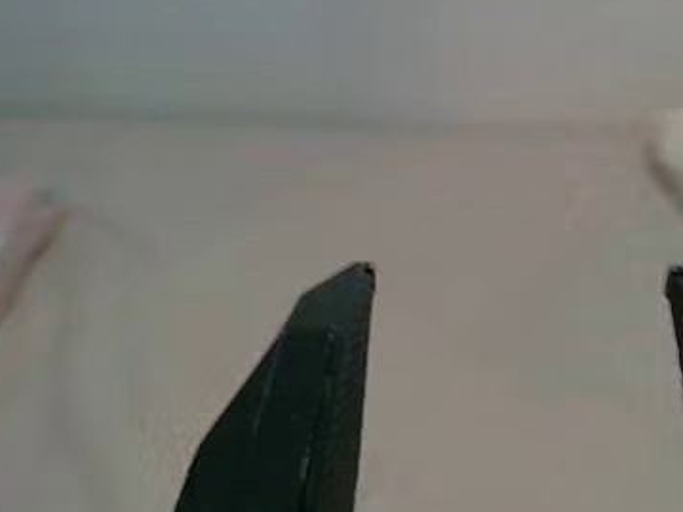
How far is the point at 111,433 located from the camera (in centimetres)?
62.5

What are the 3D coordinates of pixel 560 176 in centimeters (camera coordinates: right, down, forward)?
(26.7, -9.7, 91.8)

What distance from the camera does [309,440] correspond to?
75mm

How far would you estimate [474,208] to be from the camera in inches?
34.09

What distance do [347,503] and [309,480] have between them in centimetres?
2.0

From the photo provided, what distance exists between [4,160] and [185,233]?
0.286 metres

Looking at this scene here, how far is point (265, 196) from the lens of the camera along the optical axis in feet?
2.946

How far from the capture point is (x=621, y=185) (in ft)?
2.939

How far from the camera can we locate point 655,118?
0.957 meters

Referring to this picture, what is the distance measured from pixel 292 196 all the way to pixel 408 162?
15.7 centimetres

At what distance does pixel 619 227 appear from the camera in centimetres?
82.9

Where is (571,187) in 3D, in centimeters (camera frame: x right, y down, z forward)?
(27.5, -8.1, 89.7)

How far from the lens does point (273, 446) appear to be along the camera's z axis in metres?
0.075

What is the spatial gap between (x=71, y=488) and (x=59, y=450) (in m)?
0.038

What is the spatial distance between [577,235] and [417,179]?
204mm

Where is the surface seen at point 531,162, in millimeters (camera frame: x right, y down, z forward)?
(239, -117, 947)

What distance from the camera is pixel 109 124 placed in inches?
41.78
